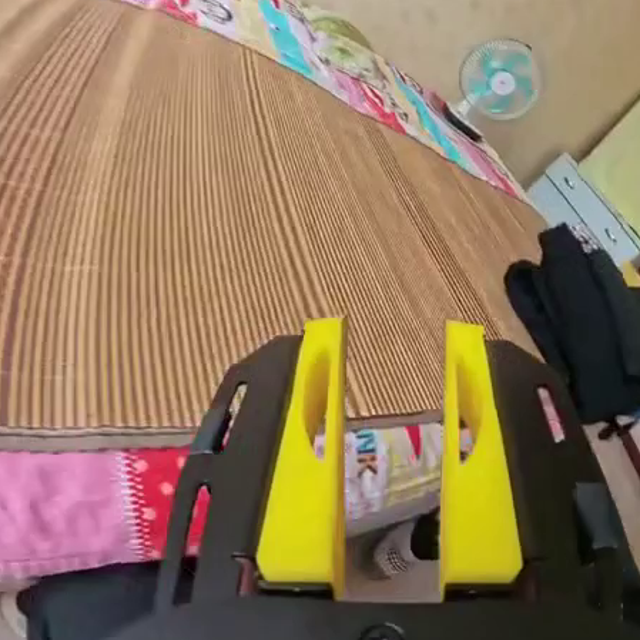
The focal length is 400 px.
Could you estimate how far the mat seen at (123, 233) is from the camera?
381 millimeters

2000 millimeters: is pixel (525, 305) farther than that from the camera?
No

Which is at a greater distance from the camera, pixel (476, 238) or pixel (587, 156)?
Pixel (587, 156)

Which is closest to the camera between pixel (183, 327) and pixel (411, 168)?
Pixel (183, 327)

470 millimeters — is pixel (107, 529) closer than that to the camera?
Yes

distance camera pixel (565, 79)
1900 millimeters

